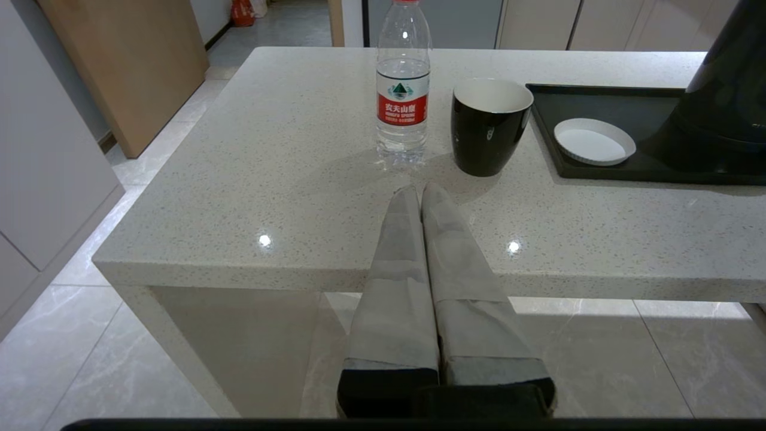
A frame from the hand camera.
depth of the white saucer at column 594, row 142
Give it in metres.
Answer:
0.537 m or so.
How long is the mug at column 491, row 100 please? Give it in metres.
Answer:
0.121 m or so.
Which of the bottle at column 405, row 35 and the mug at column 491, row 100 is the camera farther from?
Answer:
It's the mug.
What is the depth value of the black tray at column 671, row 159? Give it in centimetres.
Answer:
Roughly 51.4 cm from the viewpoint.
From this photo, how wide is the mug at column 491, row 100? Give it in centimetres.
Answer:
Around 8.2 cm across.
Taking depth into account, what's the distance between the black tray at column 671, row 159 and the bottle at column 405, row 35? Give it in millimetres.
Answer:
Roughly 393 mm.
